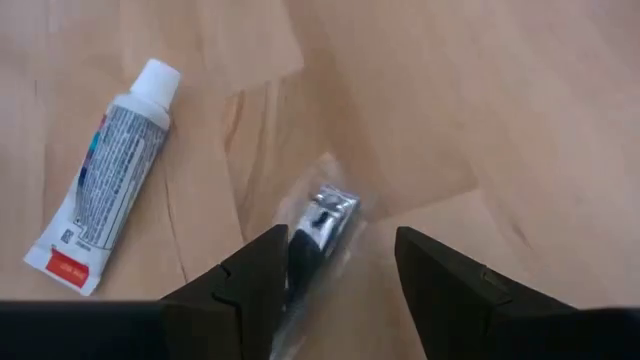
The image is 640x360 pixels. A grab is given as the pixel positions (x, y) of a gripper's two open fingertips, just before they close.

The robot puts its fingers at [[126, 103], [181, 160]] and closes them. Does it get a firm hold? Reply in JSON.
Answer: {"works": true}

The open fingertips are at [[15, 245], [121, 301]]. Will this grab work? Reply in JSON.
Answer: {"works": false, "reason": "slips"}

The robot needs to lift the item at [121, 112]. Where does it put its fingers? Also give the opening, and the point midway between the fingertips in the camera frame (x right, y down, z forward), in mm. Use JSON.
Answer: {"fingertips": [[74, 139], [190, 182]], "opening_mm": 70, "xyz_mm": [-85, -10, 145]}

